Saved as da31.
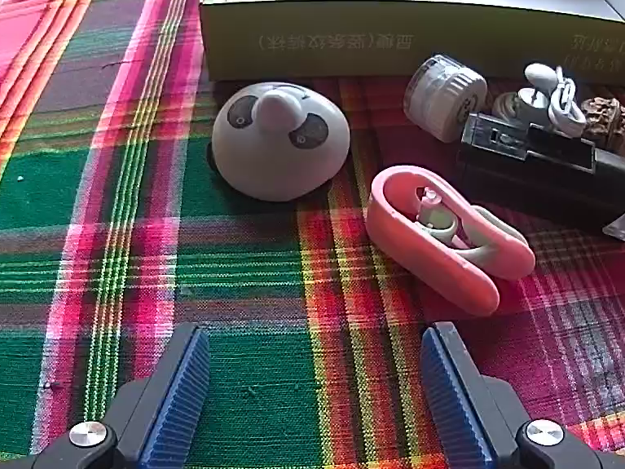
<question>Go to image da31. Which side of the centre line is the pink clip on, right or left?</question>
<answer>right</answer>
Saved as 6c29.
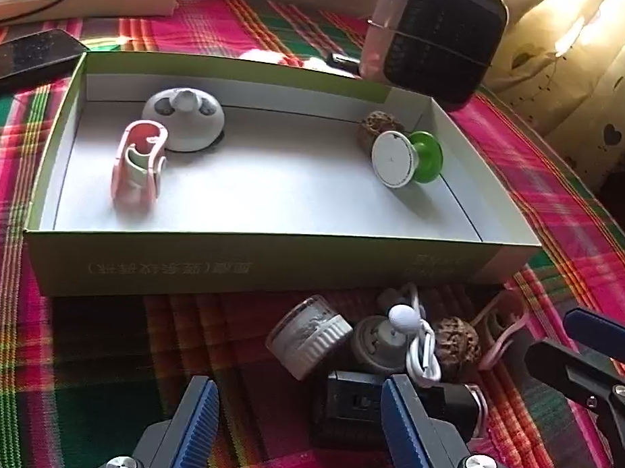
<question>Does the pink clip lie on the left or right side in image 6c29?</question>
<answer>left</answer>
